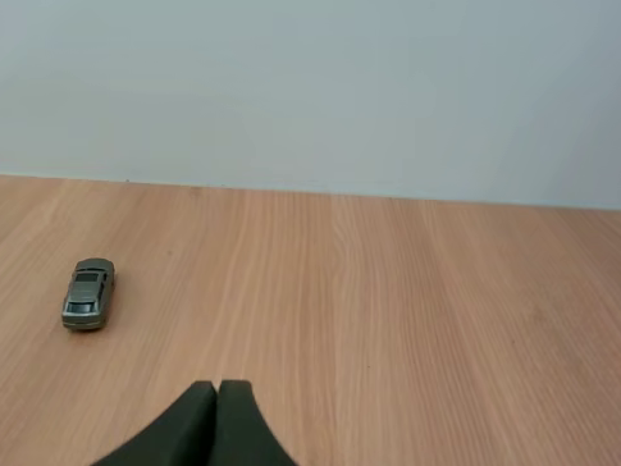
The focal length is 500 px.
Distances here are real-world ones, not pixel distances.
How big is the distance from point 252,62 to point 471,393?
0.314 m

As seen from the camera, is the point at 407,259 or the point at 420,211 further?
the point at 420,211

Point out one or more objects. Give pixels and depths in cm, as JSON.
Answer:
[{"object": "pot", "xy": [87, 293], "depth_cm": 30.6}]

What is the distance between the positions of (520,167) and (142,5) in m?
0.364

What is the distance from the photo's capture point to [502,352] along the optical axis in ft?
1.052

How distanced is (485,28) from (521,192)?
0.532 feet

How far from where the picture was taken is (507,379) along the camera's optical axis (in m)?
0.301

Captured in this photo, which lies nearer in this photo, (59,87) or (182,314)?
(182,314)

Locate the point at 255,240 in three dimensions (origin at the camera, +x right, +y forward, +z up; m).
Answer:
(-0.047, 0.415, -0.006)

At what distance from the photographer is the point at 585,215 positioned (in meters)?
0.492

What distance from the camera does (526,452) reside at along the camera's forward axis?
257 millimetres

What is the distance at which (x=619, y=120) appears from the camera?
461 millimetres

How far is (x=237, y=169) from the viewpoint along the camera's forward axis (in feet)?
1.593

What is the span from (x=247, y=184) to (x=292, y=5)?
16.6 centimetres

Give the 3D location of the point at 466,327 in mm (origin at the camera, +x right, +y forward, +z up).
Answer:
(105, 339, -64)

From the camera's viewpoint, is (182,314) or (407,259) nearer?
(182,314)

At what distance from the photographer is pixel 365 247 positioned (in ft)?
1.368

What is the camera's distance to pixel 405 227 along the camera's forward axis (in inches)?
17.76
